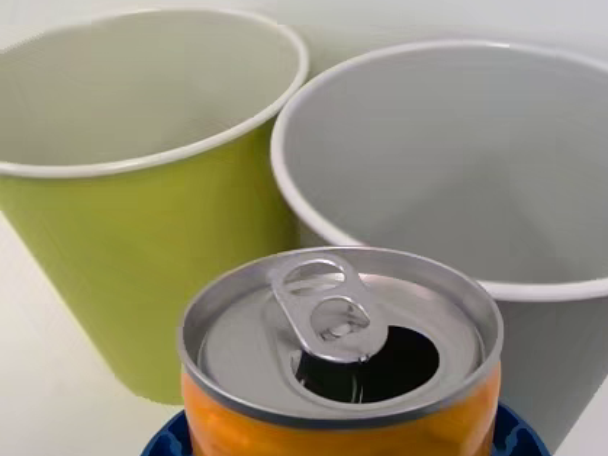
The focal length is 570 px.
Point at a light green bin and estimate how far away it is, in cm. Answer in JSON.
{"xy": [137, 180], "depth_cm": 26.0}
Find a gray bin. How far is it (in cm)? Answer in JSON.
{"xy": [485, 196], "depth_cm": 40.2}
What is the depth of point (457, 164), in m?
0.389
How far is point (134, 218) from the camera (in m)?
0.279
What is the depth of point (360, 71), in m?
0.330
